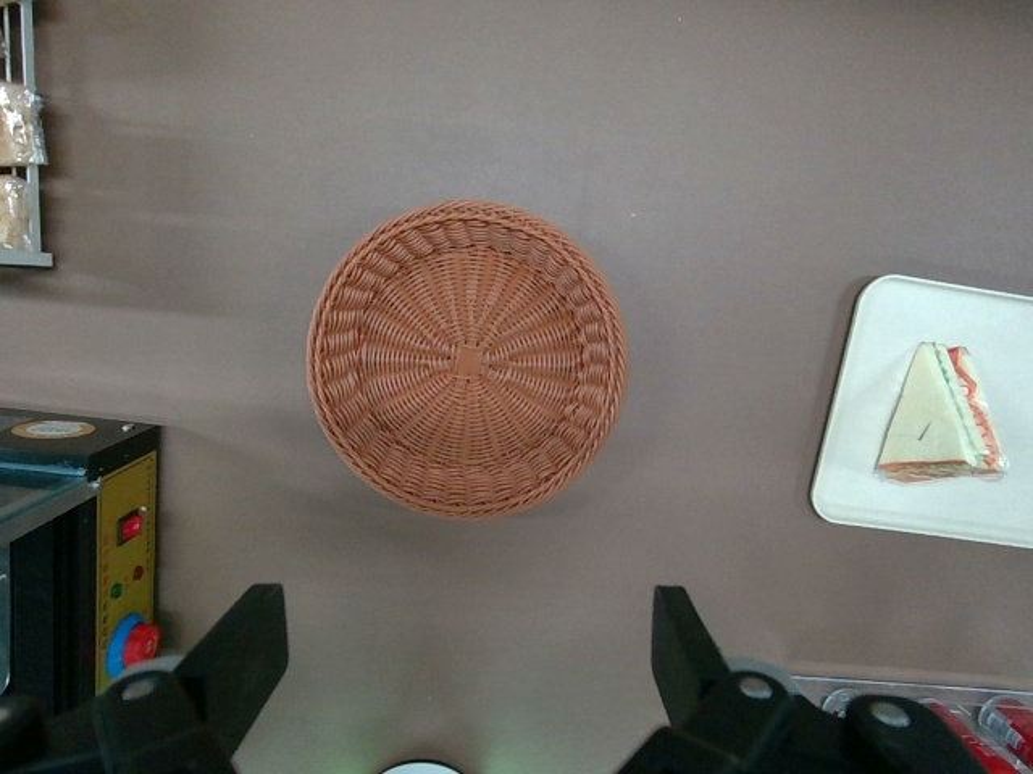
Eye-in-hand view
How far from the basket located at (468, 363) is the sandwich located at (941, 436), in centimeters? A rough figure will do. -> 45 centimeters
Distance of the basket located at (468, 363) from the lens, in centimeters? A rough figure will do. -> 61 centimeters
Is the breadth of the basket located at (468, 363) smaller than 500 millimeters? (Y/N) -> Y
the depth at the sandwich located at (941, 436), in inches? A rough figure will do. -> 23 inches
